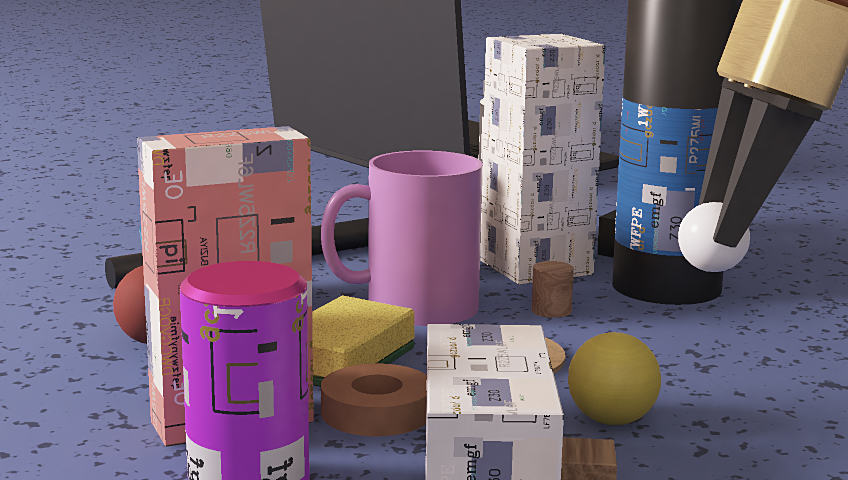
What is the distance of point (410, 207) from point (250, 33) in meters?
1.63

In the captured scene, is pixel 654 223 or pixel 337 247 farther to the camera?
pixel 337 247

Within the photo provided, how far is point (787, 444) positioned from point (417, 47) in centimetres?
66.5

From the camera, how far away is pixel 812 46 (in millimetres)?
685

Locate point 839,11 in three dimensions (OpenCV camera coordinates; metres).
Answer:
(0.215, -0.118, 0.682)

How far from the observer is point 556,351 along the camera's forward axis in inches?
36.14

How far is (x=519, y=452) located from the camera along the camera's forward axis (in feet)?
2.10

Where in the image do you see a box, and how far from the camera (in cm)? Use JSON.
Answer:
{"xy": [541, 153], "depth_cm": 104.6}

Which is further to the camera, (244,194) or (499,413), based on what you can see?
(244,194)

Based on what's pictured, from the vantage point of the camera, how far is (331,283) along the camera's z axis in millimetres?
1068

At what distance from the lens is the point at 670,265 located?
1.02 metres

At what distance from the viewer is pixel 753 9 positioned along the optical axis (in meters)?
0.73

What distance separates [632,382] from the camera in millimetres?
781

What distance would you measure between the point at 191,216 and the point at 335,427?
0.525 feet

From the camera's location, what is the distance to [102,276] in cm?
107.8

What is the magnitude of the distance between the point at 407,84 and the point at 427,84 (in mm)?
33

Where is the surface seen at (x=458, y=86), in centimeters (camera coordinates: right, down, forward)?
(3.4, -15.1, 129.5)

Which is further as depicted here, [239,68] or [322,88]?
[239,68]
